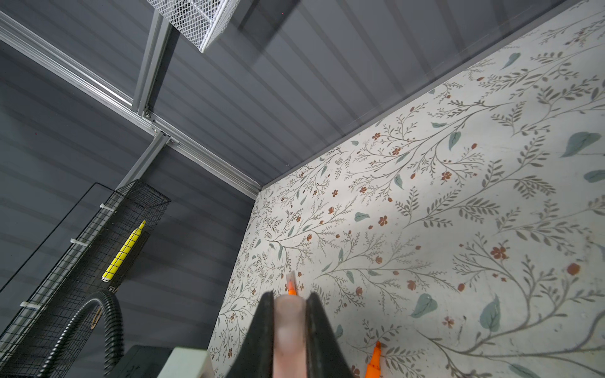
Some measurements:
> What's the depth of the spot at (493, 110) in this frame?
Approximately 0.297 m.
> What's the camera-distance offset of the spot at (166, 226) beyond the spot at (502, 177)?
Approximately 0.386 m.
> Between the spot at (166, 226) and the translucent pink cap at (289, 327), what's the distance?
Approximately 0.685 m.
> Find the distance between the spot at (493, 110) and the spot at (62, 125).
Approximately 0.922 m.
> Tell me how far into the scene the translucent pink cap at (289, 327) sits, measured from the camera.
Approximately 0.071 m.
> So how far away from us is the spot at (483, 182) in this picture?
Approximately 0.265 m.
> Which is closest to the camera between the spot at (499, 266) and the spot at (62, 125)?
The spot at (499, 266).
